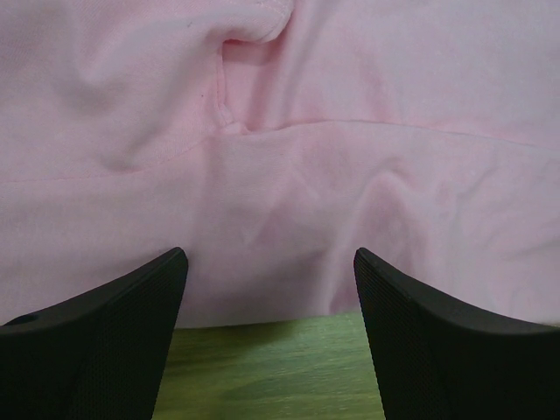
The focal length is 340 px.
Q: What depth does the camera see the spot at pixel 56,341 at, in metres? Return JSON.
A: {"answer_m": 0.067}
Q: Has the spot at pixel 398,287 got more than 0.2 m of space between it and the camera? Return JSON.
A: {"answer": false}
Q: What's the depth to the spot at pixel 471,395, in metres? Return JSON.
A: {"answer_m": 0.061}
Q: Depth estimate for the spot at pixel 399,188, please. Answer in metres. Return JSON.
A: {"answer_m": 0.176}
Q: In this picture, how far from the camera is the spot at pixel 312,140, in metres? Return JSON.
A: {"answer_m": 0.164}
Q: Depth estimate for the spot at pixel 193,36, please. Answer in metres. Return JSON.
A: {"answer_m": 0.143}
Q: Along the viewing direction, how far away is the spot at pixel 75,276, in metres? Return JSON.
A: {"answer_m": 0.140}
